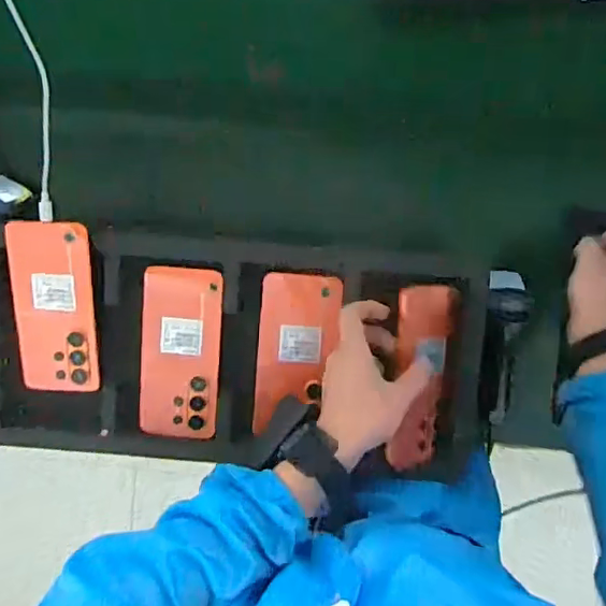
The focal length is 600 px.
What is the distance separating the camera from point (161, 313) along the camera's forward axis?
0.591 metres

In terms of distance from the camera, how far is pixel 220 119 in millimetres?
529

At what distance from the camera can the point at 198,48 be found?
19.76 inches

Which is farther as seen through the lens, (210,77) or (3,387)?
(3,387)

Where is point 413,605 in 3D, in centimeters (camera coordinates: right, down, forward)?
(6.7, 18.3, 36.6)

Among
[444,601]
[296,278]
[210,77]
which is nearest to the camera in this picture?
[444,601]

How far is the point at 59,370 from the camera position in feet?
1.959

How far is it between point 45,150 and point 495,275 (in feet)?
1.562

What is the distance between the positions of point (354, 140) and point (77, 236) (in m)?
0.268

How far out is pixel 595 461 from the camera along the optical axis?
481mm

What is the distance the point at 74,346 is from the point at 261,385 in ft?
0.607

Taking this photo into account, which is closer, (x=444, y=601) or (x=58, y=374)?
(x=444, y=601)

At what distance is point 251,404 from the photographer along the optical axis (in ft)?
1.946

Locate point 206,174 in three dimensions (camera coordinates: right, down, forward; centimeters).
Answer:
(-8.8, -11.7, 55.1)

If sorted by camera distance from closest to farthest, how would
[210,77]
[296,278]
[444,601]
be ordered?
[444,601] → [210,77] → [296,278]

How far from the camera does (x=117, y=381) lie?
602 millimetres

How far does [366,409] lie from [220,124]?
0.907 ft

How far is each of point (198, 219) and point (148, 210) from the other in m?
0.046

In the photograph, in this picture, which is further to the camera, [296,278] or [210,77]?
[296,278]

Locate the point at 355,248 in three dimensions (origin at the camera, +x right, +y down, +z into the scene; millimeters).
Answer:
(49, -51, 565)

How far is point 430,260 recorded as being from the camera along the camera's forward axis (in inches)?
22.57

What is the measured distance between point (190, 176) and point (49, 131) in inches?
4.99

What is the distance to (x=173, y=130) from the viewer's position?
0.533 m
